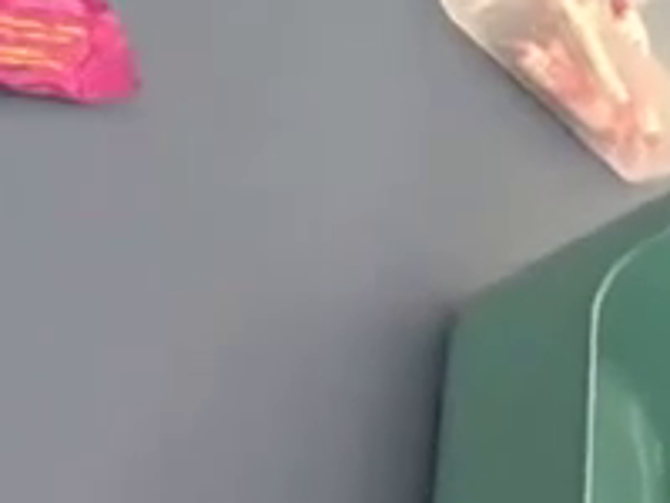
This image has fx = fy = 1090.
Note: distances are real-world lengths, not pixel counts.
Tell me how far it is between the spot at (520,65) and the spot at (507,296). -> The distance is about 15.7cm.
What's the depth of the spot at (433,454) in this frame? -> Depth: 41.7cm.
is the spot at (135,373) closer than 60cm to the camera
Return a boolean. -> true
